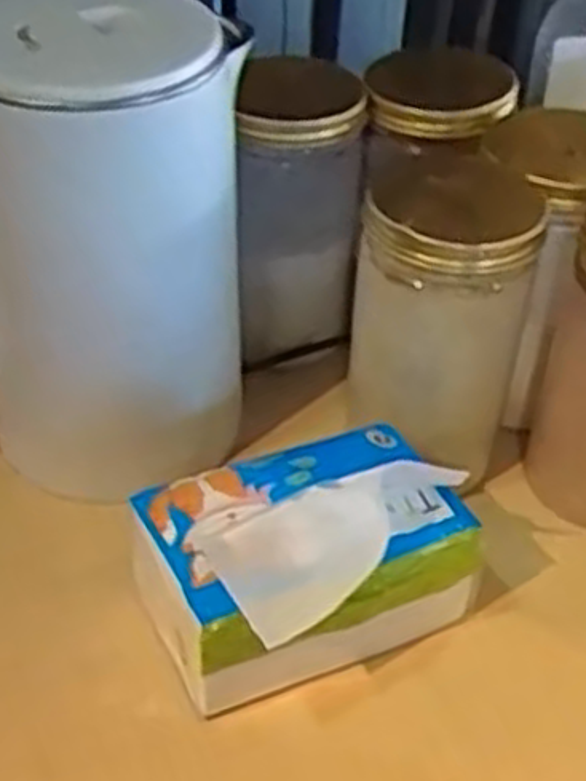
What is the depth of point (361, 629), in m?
0.47
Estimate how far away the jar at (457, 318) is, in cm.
58.4
